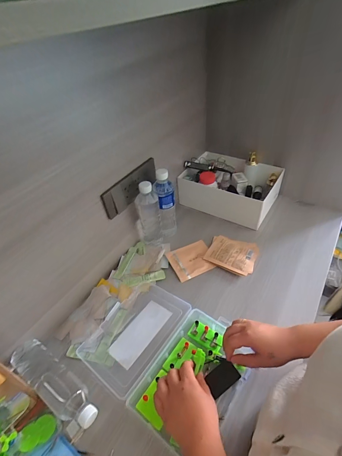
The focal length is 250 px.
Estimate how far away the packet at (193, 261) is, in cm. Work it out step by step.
Endpoints: (170, 265), (208, 248)
Actual size ≈ 11.9 cm
Apparent size = √((208 - 170)² + (265 - 248)²) = 42 px
Depth = focal length · actual size / apparent size = 250 · 11.9 / 42 = 70.8 cm
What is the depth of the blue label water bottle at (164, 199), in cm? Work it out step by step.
Endpoints: (160, 168), (172, 235)
Actual size ≈ 20.1 cm
Apparent size = √((172 - 160)² + (235 - 168)²) = 68 px
Depth = focal length · actual size / apparent size = 250 · 20.1 / 68 = 73.9 cm
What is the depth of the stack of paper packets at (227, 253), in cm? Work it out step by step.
Endpoints: (208, 249), (255, 263)
Actual size ≈ 13.9 cm
Apparent size = √((255 - 208)² + (263 - 249)²) = 49 px
Depth = focal length · actual size / apparent size = 250 · 13.9 / 49 = 70.9 cm
